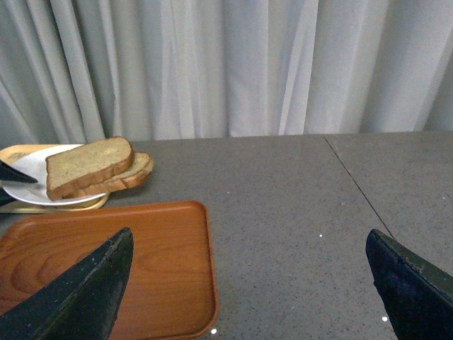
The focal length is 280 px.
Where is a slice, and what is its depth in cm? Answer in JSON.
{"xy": [92, 163], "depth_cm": 47.1}
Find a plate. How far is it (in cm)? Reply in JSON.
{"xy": [32, 164], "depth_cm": 56.2}
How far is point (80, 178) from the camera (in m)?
0.45
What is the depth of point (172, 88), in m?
0.62
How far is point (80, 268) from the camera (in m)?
0.08
